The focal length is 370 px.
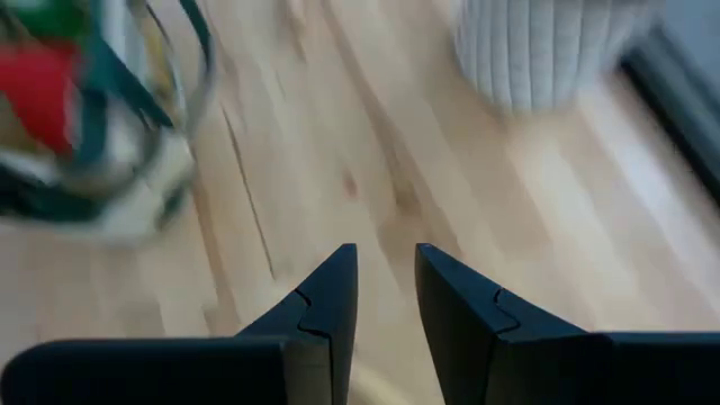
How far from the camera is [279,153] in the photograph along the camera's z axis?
0.316 meters

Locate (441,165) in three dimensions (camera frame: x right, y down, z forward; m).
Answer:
(0.071, -0.028, 0.313)

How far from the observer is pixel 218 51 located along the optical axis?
0.348 metres

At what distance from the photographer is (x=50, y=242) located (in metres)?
0.290

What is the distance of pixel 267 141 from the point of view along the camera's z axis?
12.58 inches

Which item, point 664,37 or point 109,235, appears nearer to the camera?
point 109,235

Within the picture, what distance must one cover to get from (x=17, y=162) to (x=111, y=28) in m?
0.082

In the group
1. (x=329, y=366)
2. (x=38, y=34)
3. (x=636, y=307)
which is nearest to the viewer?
(x=329, y=366)

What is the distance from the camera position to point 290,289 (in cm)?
28.1

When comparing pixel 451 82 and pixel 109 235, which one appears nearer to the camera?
pixel 109 235

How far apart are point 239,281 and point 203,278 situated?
0.028 metres

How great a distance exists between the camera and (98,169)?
0.587 feet

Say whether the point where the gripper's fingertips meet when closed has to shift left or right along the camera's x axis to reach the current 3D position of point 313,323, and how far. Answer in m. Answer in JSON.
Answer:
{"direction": "left", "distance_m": 0.018}

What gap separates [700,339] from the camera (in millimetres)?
36

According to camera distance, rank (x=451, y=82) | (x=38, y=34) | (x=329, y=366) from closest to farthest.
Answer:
(x=329, y=366) → (x=38, y=34) → (x=451, y=82)

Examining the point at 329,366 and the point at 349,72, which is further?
the point at 349,72

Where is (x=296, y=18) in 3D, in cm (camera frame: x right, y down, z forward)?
(-6.1, -17.8, 36.0)

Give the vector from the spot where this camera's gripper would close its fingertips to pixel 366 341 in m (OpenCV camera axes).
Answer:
(-0.004, 0.087, 0.161)

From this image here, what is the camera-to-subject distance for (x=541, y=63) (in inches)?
10.27

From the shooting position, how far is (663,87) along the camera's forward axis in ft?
1.053

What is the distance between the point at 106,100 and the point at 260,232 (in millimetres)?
146

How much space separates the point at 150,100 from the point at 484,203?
248mm

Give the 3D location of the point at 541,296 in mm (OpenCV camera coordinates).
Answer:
(141, 75, 280)

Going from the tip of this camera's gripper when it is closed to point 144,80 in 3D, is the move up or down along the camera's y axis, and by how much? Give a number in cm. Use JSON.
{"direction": "up", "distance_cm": 8.5}

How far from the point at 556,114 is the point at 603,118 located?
43mm

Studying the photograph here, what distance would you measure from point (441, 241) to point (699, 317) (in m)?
0.201

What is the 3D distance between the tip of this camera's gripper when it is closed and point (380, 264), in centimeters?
18.1
